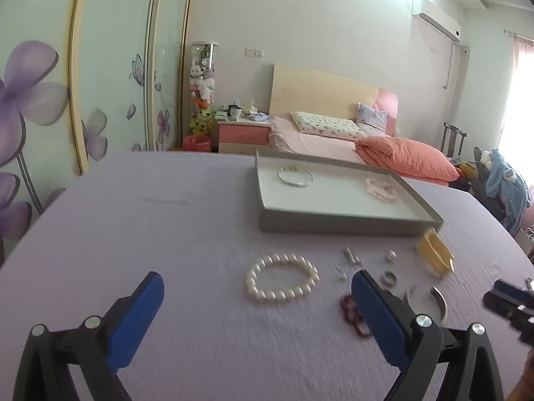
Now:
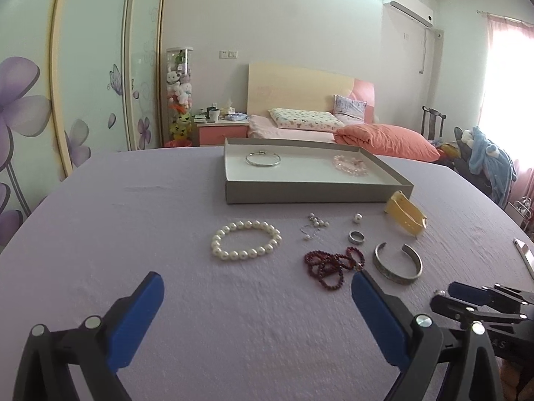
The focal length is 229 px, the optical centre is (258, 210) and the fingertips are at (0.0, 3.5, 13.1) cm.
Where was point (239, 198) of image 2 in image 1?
[273, 226]
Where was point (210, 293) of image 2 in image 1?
[245, 338]
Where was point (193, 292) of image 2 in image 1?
[227, 336]
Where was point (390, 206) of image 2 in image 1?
[422, 244]
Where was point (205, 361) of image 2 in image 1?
out of view
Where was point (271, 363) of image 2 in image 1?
out of view
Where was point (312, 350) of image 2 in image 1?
[343, 399]
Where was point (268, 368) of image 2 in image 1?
out of view
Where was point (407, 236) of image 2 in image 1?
[434, 276]
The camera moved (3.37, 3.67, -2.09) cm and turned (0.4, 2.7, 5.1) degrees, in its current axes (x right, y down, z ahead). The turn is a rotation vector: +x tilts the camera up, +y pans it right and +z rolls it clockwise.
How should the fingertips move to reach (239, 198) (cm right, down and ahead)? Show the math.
Match in image 1: (273, 226)
Lens distortion: small
Corrected for the turn = (273, 226) rotated by (-0.4, -2.7, -5.1) degrees = (264, 227)
Disparity in y = 227 − 198 = 29 px
Pixels from centre = 227 − 210 = 17 px
Depth = (focal length × move down − pixels from centre × move ahead) ÷ disparity = (229 × 3.67 − 17 × (-2.09)) ÷ 29 = (840.43 − (-35.53)) ÷ 29 = 875.96 ÷ 29 = 30.2 cm
Right of the camera = (x − centre x) × depth ÷ focal length = (239 − 258) × 30.2 ÷ 229 = -2.5 cm
Down from the camera = (y − centre y) × depth ÷ focal length = (198 − 210) × 30.2 ÷ 229 = -1.6 cm
Offset = (right, down, depth) − fingertips = (-2.5, -1.6, 30.2) − (0.0, 3.5, 13.1) = (-2.5, -5.1, 17.1) cm
Between the fingers? no
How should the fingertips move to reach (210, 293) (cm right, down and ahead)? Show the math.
Match in image 1: (245, 338)
Lens distortion: too large to triangulate
Estimated depth ≈ 19.2 cm
Right of the camera ≈ -4.2 cm
Down from the camera ≈ 7.4 cm
Offset = (right, down, depth) − fingertips = (-4.2, 7.4, 19.2) − (0.0, 3.5, 13.1) = (-4.2, 3.9, 6.1) cm
Between the fingers? no
